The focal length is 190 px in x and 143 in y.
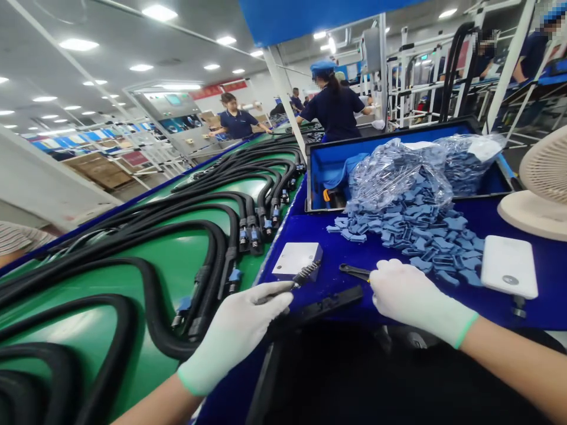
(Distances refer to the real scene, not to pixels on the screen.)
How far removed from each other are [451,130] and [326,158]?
1.709 feet

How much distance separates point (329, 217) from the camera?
57.8cm

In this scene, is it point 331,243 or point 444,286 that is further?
point 331,243

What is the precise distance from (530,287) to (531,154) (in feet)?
0.997

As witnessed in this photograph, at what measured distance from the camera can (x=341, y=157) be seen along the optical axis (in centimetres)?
83.5

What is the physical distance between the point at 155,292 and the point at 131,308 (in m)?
0.077

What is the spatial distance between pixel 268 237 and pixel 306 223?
0.154 metres

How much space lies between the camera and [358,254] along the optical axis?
0.433 m

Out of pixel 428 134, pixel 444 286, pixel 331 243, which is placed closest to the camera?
pixel 444 286

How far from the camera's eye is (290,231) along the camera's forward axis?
0.614 m

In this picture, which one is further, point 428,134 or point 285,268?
point 428,134

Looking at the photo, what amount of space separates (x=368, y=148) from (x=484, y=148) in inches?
15.84

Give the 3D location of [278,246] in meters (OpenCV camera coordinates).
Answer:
(-0.010, 0.139, 0.582)

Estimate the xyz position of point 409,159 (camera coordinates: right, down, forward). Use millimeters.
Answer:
(345, -195, 450)

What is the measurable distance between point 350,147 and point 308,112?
50.81 inches

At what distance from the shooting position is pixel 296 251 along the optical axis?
450 mm

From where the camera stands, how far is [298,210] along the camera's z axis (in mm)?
753

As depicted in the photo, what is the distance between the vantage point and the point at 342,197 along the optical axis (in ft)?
2.458

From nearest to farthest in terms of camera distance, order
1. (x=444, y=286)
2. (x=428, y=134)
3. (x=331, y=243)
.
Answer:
(x=444, y=286)
(x=331, y=243)
(x=428, y=134)

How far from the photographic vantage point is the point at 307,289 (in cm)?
40.9

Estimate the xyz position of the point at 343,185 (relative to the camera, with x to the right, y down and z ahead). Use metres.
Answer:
(0.256, -0.150, 0.754)

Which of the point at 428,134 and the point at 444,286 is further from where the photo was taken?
the point at 428,134

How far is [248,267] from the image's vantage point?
612mm
